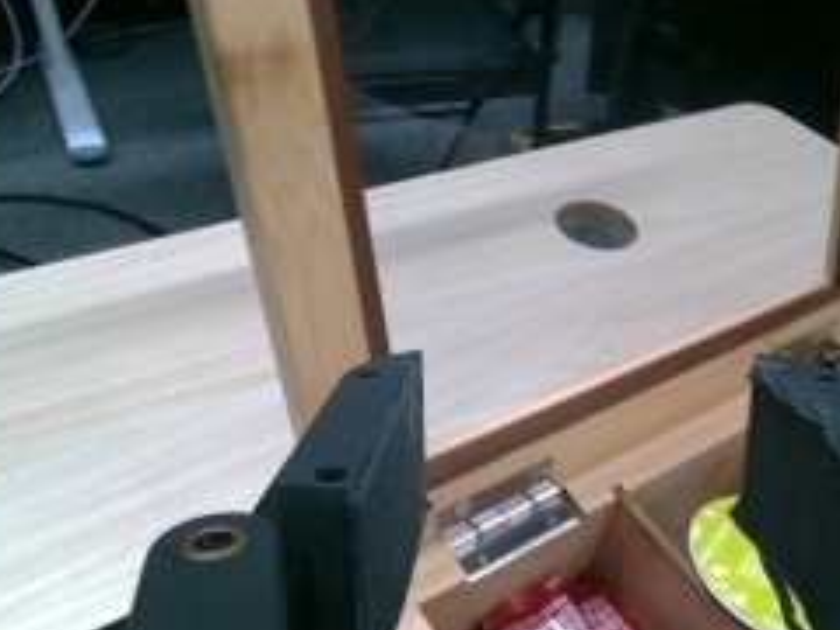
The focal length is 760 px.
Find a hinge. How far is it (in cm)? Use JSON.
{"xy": [509, 523], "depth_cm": 20.7}
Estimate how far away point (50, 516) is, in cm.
26.8
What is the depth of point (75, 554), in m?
0.26
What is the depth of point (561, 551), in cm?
22.0
